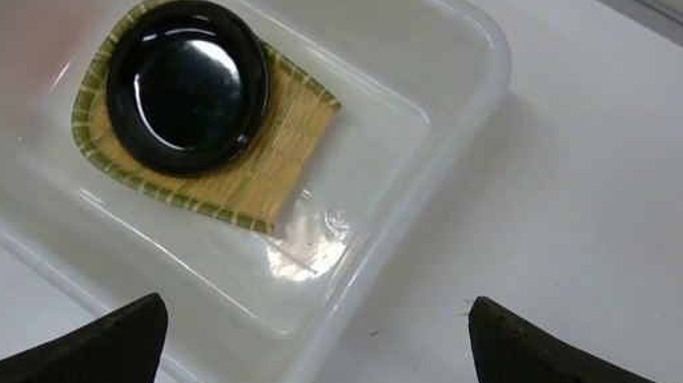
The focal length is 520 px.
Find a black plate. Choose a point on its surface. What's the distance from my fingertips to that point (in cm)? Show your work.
Where the fingertips would meet: at (316, 306), depth ≈ 14.9 cm
Black plate: at (187, 84), depth ≈ 44.3 cm
Ahead = object depth - fingertip depth = 44.3 - 14.9 = 29.4 cm
Right of the fingertips ≈ -12.2 cm
Down from the fingertips ≈ -15.1 cm
Total distance = sqrt(ahead^2 + right^2 + down^2) = sqrt(29.4^2 + (-12.2)^2 + (-15.1)^2) = 35.2 cm
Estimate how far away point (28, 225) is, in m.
0.380
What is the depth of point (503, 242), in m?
0.449
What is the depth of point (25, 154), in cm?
49.1
